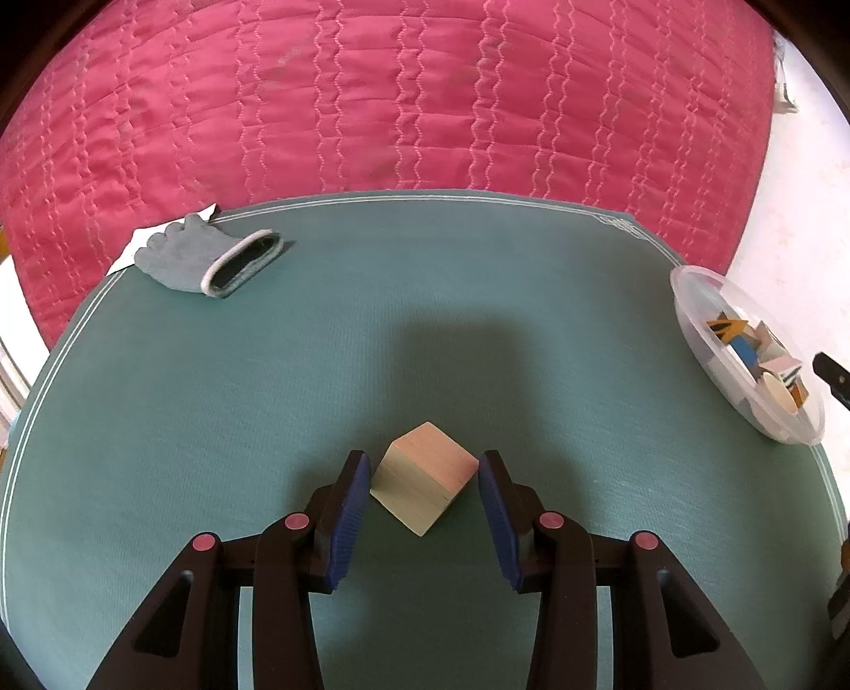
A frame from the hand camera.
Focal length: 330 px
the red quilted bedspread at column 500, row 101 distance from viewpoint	31 centimeters
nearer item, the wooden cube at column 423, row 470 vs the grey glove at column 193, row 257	The wooden cube
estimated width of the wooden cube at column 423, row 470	3 centimeters
